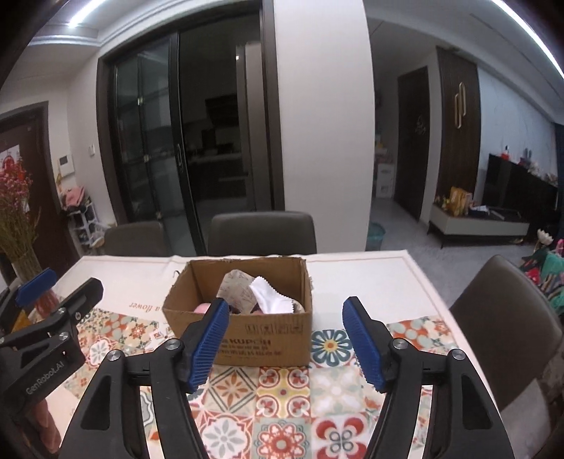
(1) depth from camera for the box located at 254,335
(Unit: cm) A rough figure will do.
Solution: 30 centimetres from the camera.
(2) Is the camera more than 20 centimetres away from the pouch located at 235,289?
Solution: yes
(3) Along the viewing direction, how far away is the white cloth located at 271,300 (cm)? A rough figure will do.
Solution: It's roughly 38 centimetres from the lens.
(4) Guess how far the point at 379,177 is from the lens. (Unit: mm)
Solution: It's 3178 millimetres away.
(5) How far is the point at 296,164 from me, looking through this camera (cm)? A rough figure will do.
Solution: Looks like 130 centimetres.
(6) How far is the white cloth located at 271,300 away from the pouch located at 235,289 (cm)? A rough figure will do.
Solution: Best guess: 7 centimetres.
